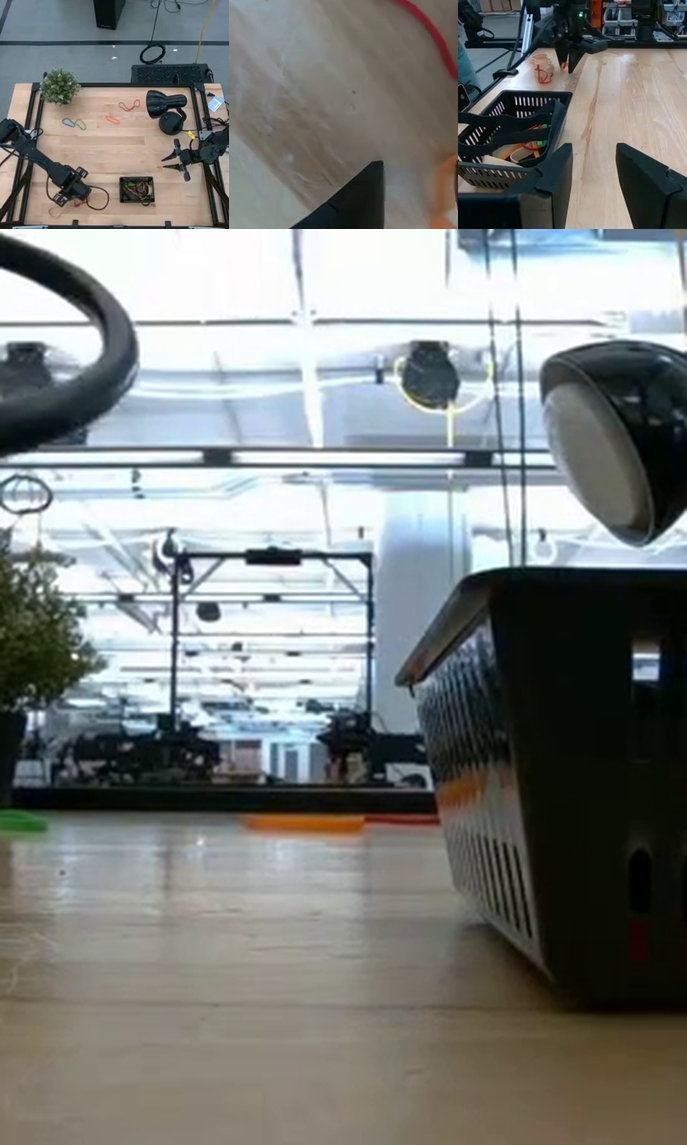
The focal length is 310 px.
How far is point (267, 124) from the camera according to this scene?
0.337ft

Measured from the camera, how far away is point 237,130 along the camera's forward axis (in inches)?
4.06

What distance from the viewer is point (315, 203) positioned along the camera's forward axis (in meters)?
0.109

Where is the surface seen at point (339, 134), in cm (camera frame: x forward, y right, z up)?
(10.3, -0.1, -0.6)

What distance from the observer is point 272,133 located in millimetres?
103

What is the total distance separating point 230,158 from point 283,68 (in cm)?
3.4

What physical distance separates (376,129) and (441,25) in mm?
39

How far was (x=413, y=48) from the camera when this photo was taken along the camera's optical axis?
0.096 m

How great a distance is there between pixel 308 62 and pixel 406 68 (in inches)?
1.21

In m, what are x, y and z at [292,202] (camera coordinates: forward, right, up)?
(0.109, -0.017, -0.030)

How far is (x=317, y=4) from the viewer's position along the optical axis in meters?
0.094

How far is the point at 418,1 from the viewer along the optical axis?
0.304ft

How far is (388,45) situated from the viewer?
96 mm

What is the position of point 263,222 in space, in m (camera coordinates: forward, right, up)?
(0.111, -0.027, -0.037)

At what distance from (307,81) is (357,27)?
2.3cm

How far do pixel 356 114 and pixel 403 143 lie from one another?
0.019 m

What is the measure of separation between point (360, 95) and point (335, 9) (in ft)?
0.088

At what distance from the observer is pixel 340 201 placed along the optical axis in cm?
7.5
